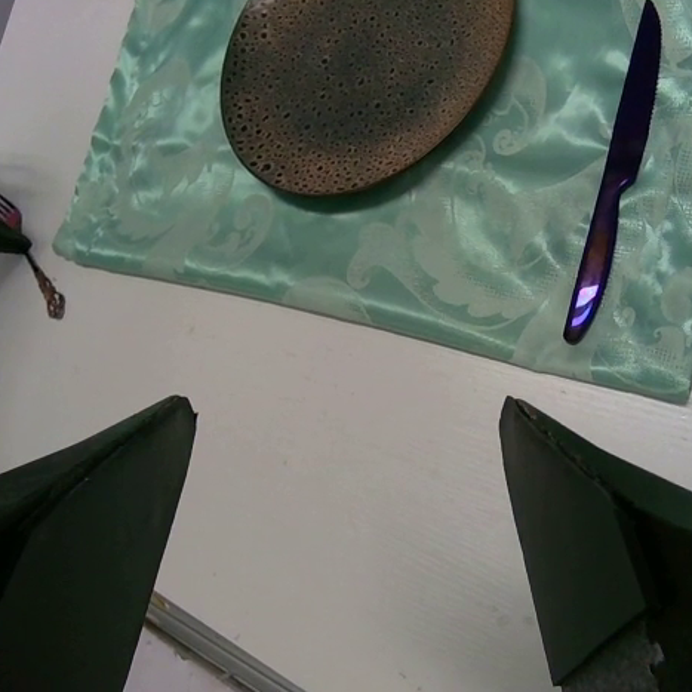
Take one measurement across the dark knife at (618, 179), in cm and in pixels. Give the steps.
Real span ≈ 20.2 cm
Edge pixels: (579, 340), (659, 16)
Apparent span = √((659 - 579)² + (340 - 16)²) = 334 px
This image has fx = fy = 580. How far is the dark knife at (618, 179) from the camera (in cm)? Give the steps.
Distance = focal length × real span / apparent span = 580 × 20.2 / 334 = 35.1 cm
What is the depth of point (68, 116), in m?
0.611
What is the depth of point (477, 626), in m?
0.339
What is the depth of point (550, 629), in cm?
11.0
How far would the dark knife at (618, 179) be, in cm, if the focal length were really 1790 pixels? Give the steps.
Distance = focal length × real span / apparent span = 1790 × 20.2 / 334 = 108.3 cm
